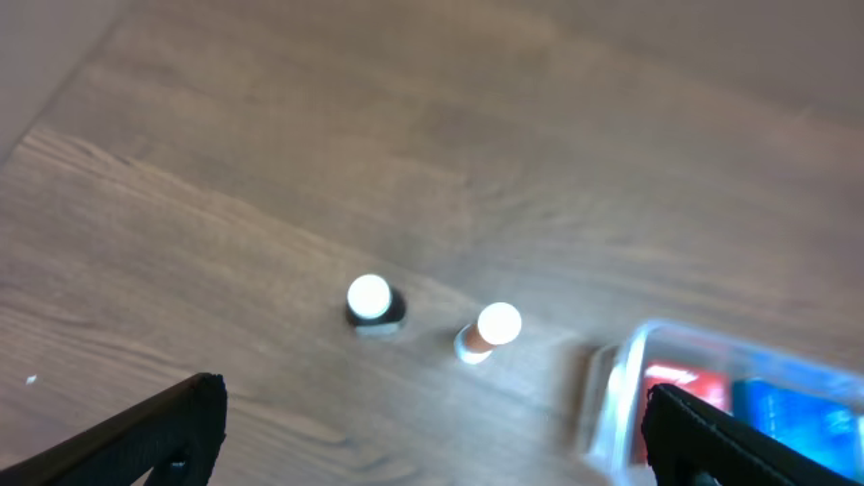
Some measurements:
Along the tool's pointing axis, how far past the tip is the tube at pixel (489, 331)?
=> I'd say 16.6 cm.
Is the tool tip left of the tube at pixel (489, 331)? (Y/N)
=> Y
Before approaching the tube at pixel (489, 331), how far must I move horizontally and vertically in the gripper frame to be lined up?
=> Move 3.7 cm right and 10.8 cm down.
